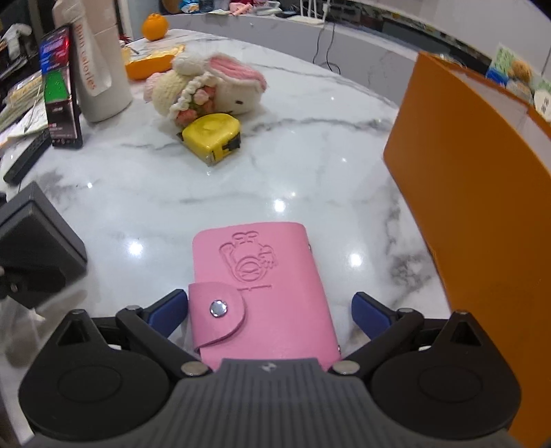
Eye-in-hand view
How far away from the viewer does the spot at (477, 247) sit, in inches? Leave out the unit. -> 4.9
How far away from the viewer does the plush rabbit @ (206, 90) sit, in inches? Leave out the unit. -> 8.7
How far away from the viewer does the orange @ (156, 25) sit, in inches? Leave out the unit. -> 19.4
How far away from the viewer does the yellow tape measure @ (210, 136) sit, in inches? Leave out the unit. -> 8.4
